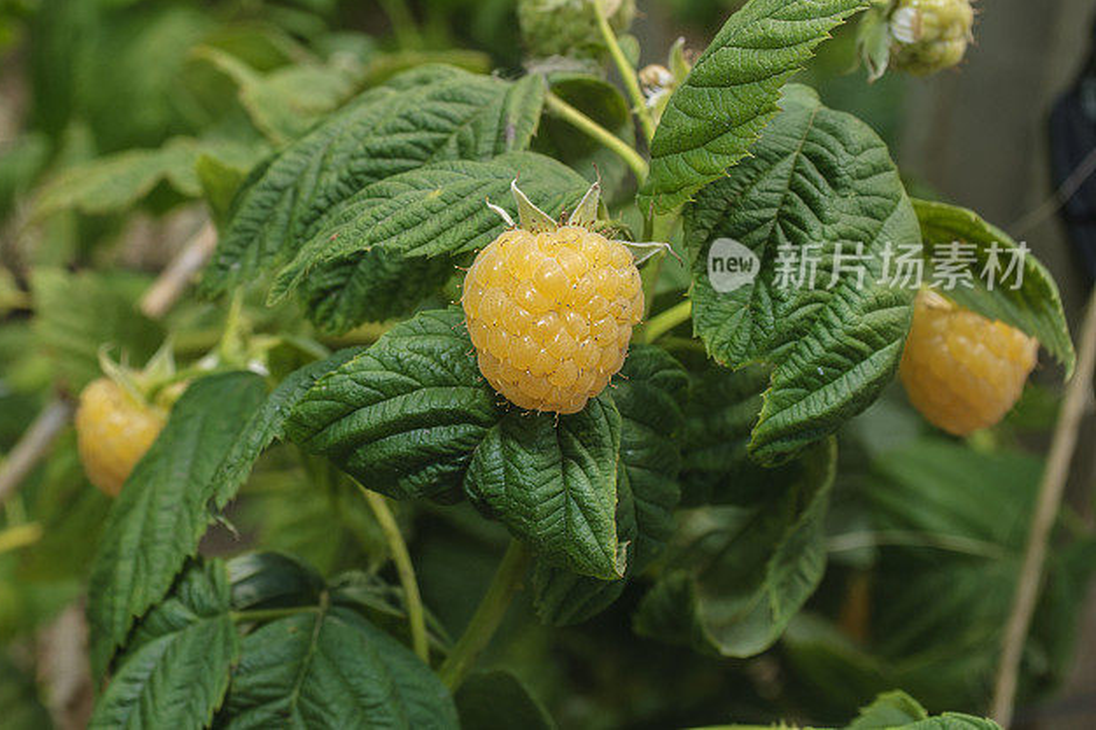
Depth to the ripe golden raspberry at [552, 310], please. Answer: The ripe golden raspberry at [552, 310] sits about 0.182 meters away.
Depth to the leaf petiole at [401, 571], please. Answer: The leaf petiole at [401, 571] sits about 0.231 meters away.
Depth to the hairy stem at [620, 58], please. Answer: The hairy stem at [620, 58] sits about 0.216 meters away.
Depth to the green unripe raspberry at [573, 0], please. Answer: The green unripe raspberry at [573, 0] sits about 0.222 meters away.
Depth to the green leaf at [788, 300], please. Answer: The green leaf at [788, 300] sits about 0.194 meters away.
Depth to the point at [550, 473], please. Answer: The point at [550, 473] sits about 0.190 meters away.
